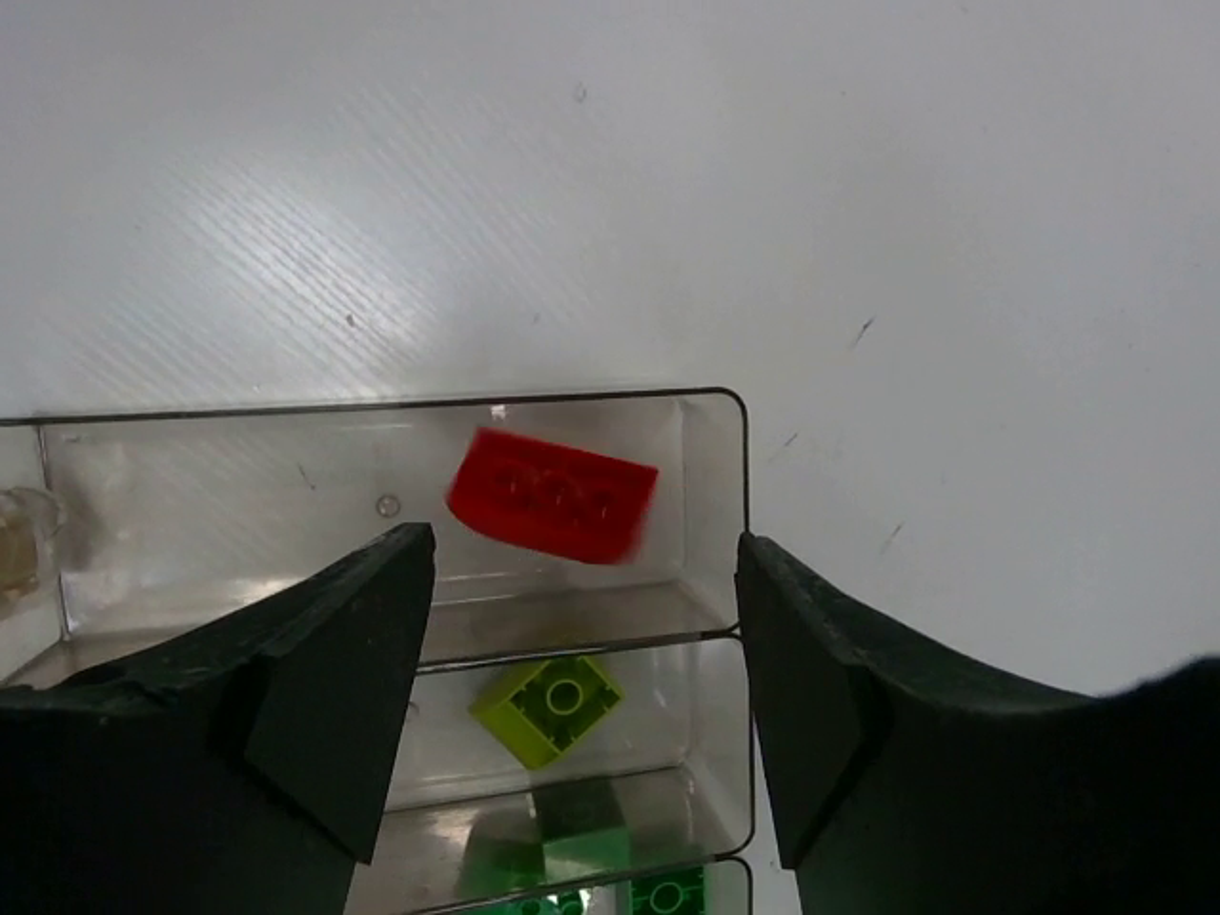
What's the range from the camera to the red brick near (555,498)?
9.9 in
width check, the red brick near (555,498) vs 2 in: is it wider
Return a boolean.
false
Roughly how long would you say the red brick near (555,498) is?
2.6 in
The yellow-green brick near (551,700) is how far from the camera?
10.7 in
